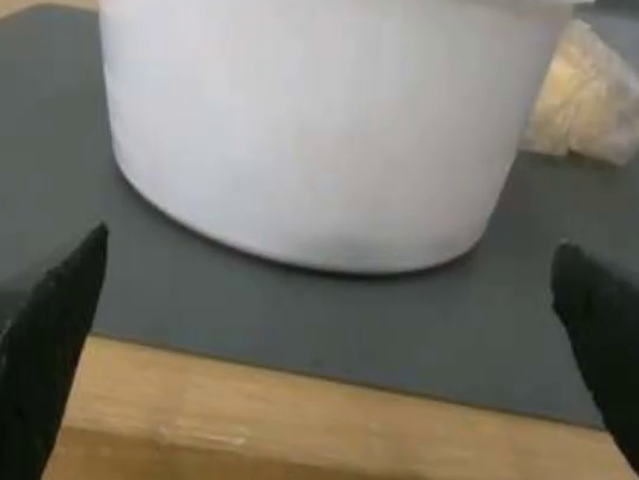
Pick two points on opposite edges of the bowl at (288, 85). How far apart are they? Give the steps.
Actual span ≈ 17.0 cm
Opposite edges: (101, 48), (525, 132)
Span in pixels = sqrt((525 - 101)^2 + (132 - 48)^2) = 432 px
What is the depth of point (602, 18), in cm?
283.8
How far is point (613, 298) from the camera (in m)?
0.11
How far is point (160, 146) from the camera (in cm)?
21.6
